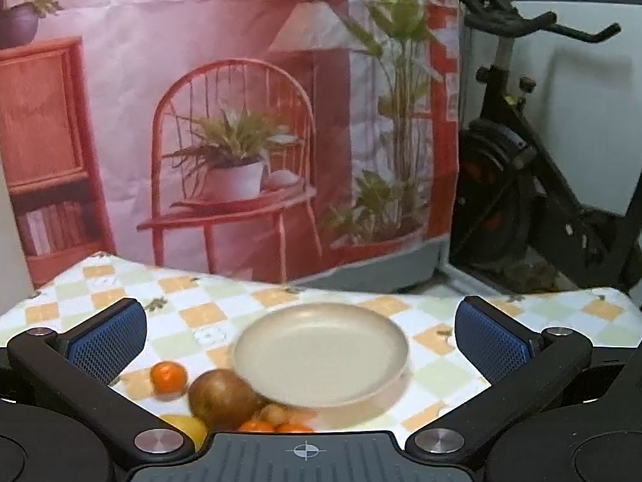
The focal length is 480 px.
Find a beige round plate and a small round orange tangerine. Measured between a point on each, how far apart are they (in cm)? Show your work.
Beige round plate: pixel (313, 355), depth ≈ 53.9 cm
Small round orange tangerine: pixel (168, 375), depth ≈ 47.5 cm
Gap across the image ≈ 15.8 cm
Depth gap = 53.9 - 47.5 = 6.4 cm
Total distance = √(gap across the image² + depth gap²) = √(15.8² + 6.4²) = 17.0 cm
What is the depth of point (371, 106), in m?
1.281
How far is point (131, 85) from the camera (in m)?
0.976
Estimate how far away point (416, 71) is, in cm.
131.7
